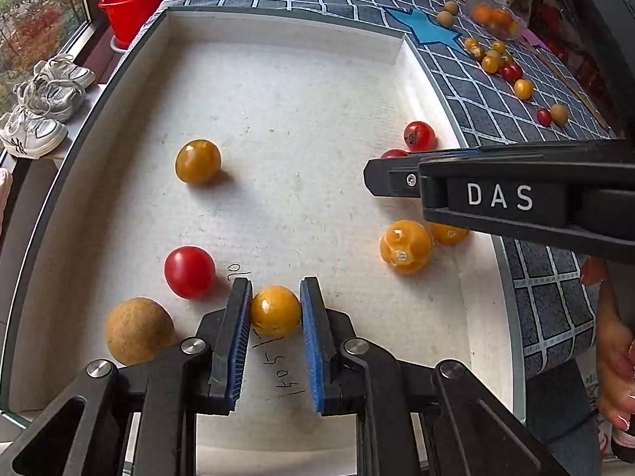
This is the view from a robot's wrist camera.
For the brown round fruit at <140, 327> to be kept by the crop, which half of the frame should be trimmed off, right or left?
right
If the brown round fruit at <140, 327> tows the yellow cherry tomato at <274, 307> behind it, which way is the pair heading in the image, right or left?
left
